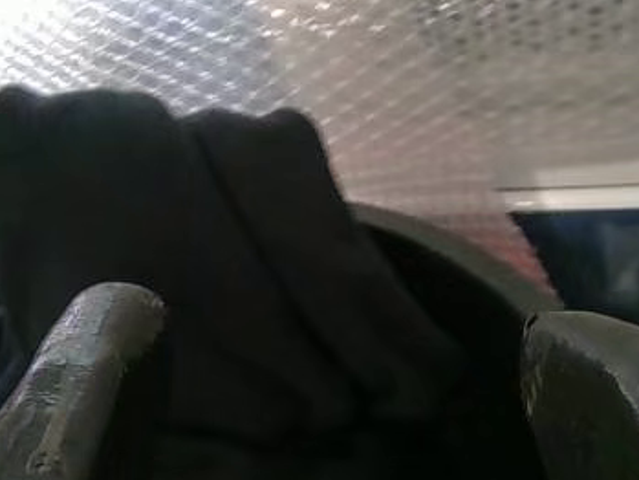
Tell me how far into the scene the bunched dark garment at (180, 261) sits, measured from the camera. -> 18.6 centimeters.
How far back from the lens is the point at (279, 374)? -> 19.9 centimeters.
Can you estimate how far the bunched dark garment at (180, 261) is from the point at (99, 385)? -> 11.8 centimeters.
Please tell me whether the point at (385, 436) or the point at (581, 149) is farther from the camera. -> The point at (581, 149).
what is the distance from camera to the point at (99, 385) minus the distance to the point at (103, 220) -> -11.0 centimeters.
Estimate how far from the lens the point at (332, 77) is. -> 28.7 centimeters.
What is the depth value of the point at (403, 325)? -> 20.9 centimeters.
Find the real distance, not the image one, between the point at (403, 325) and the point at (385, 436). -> 3.3 centimeters.
